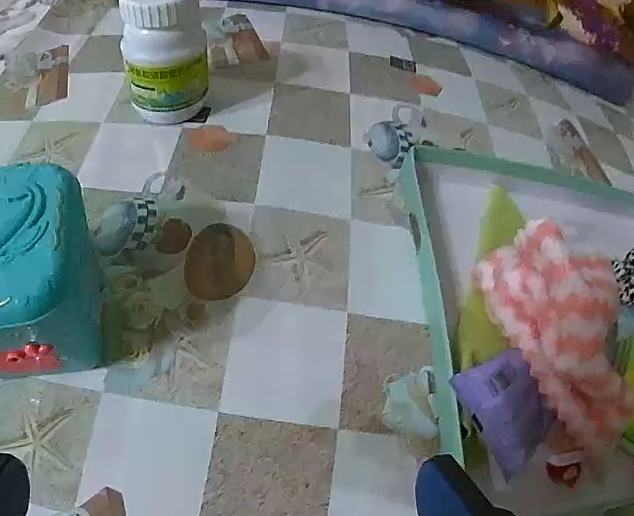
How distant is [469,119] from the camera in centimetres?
38.7

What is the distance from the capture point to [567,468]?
0.715 feet

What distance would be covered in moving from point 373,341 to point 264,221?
0.099 m

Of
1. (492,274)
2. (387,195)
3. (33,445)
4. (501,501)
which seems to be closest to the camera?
(33,445)

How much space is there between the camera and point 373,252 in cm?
29.2

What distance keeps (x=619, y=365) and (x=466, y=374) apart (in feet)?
0.420

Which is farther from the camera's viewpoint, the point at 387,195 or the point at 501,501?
the point at 387,195

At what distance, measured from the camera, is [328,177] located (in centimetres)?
32.1

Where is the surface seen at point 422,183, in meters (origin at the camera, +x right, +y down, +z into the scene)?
(0.076, -0.053, 0.326)

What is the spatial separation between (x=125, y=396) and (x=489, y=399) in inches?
7.25

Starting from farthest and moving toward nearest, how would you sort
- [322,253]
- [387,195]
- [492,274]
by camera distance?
[387,195] → [322,253] → [492,274]

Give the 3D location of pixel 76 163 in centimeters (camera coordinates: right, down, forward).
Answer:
(-16.5, -7.2, 29.6)

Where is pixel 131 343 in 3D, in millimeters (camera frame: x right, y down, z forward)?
(-99, 45, 234)

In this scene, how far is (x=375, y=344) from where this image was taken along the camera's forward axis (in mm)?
259

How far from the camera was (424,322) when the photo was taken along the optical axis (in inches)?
10.69

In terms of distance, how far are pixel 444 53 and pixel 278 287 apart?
1.090 ft

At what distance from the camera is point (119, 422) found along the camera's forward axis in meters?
0.210

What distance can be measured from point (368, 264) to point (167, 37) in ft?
0.628

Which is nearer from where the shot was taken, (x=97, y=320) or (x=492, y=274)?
(x=97, y=320)

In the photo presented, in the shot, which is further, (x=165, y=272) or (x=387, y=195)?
(x=387, y=195)

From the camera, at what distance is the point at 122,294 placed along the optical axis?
0.817 feet

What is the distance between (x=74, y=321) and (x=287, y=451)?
0.394 feet

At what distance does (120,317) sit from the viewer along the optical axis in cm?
24.1
